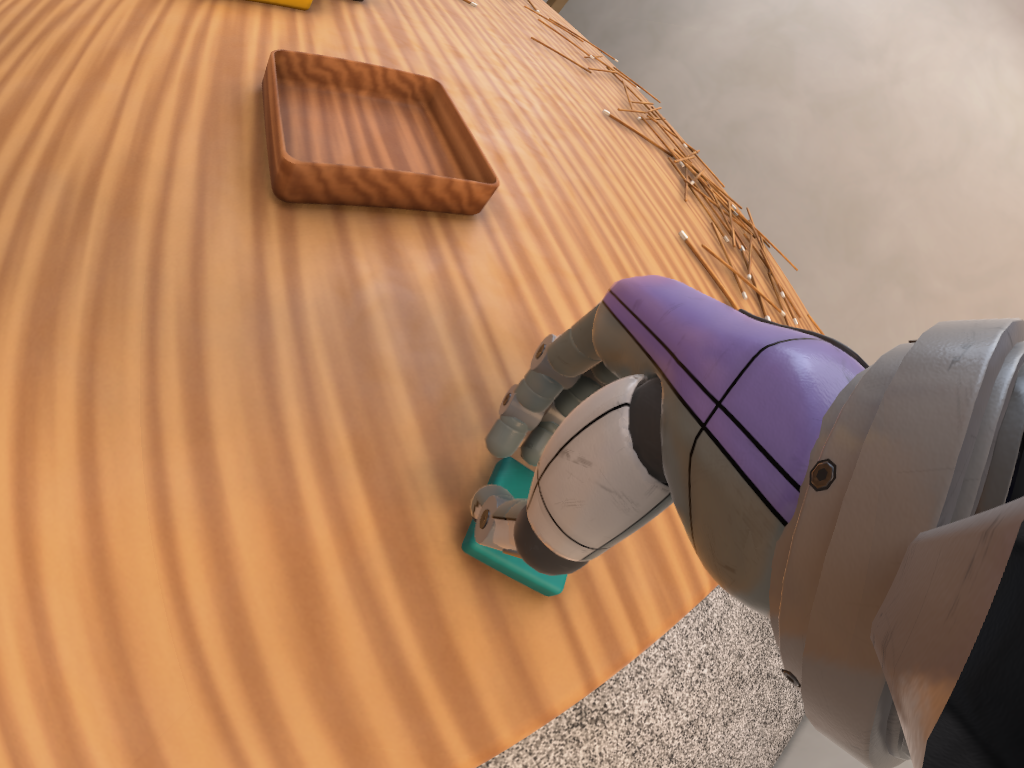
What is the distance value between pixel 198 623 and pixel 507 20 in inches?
36.11

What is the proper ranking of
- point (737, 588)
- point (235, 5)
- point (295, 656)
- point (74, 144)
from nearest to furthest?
point (737, 588) < point (295, 656) < point (74, 144) < point (235, 5)

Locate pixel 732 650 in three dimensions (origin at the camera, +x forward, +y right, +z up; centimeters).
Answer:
(120.7, 68.8, -83.1)

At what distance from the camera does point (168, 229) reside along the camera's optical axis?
6.93 inches

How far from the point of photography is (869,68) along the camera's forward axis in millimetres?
1230

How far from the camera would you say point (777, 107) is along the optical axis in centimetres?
159.8

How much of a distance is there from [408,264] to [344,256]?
3.7 cm

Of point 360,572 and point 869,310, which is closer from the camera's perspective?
point 360,572

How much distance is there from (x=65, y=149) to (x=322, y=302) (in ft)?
0.617

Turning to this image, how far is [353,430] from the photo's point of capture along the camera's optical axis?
7.33 inches

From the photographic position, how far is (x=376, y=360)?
20.9 cm

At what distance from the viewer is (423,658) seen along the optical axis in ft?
0.506

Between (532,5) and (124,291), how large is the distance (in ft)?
3.712

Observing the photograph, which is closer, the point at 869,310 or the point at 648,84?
the point at 869,310

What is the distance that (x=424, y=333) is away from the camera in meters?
0.231

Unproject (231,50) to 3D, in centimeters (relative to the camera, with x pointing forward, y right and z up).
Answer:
(26.0, -21.9, 26.1)

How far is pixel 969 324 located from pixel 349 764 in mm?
195

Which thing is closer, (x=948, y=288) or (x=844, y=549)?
(x=844, y=549)

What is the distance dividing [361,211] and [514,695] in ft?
0.838

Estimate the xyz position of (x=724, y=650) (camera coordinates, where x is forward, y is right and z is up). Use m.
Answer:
(1.190, 0.649, -0.814)

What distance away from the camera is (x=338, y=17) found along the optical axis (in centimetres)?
37.0

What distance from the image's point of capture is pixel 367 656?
14.4 centimetres

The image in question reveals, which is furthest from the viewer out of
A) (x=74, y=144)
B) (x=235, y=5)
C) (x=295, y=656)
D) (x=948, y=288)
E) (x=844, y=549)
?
(x=948, y=288)
